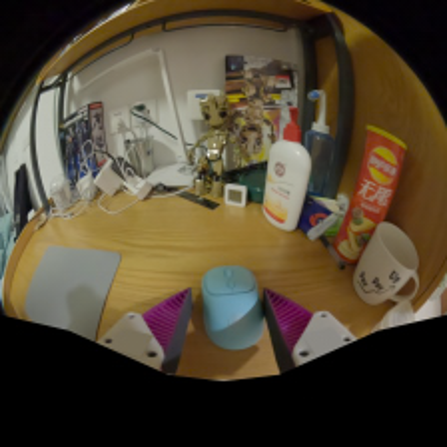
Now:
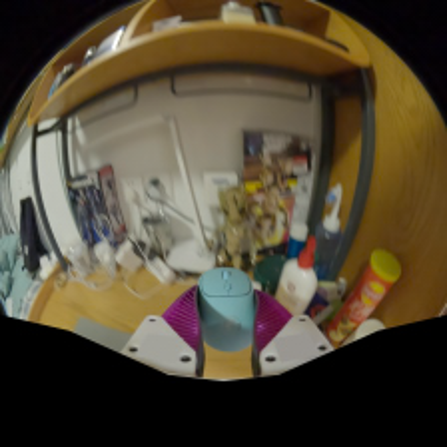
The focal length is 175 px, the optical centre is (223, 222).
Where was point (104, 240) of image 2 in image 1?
[87, 172]
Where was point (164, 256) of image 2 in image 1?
[144, 176]
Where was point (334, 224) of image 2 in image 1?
[323, 128]
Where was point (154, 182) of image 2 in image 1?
[140, 107]
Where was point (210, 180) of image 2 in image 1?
[193, 95]
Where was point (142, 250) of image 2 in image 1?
[120, 165]
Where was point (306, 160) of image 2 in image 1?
[288, 79]
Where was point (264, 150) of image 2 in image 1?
[245, 67]
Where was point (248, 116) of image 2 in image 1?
[231, 48]
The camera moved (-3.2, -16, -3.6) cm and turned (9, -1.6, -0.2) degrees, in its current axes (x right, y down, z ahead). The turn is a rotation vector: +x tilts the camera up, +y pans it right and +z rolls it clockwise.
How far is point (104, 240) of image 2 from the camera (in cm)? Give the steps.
In image 1: (87, 172)
Lens distortion: too large to triangulate
Estimated depth ≈ 50.5 cm
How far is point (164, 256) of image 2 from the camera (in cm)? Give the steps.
In image 1: (144, 176)
Lens distortion: too large to triangulate
Estimated depth ≈ 50.2 cm
